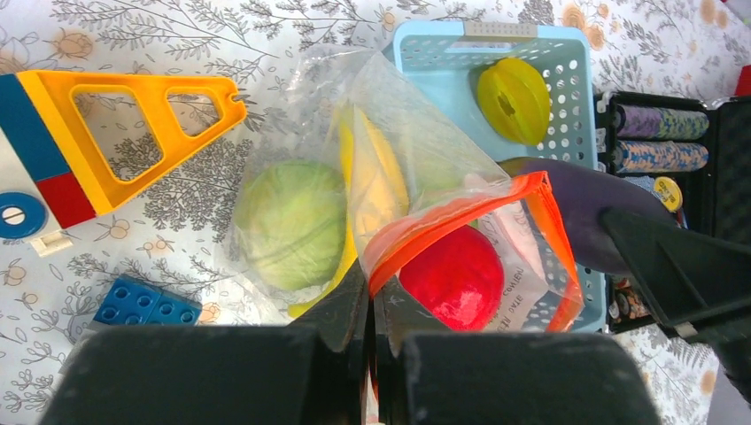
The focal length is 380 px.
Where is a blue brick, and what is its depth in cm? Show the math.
Position in the image: (128, 305)
Edges: (108, 293), (148, 317)
Size in pixels = √((148 - 108)² + (317 - 293)²) = 47 px
Physical size ≈ 3.1 cm
Distance from the camera = focal length · physical size / size in pixels = 380 · 3.1 / 47 = 25.1 cm
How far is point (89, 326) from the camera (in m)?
0.255
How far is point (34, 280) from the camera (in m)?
0.266
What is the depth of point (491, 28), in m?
0.311
